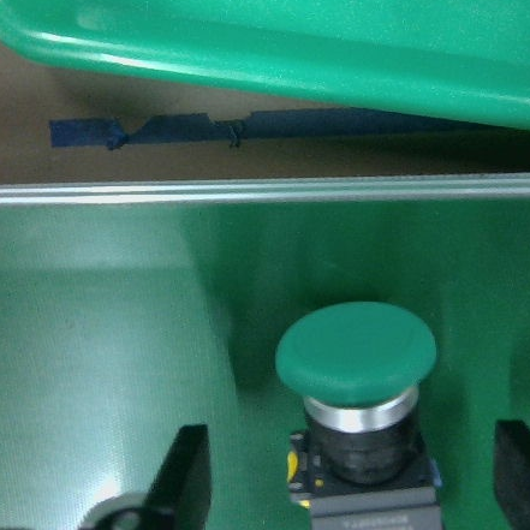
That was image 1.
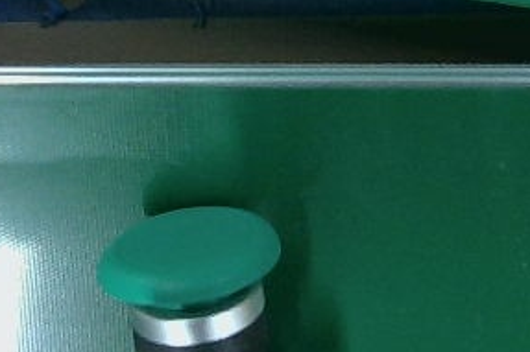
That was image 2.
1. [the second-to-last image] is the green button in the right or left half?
Right.
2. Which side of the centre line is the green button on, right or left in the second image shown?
Left.
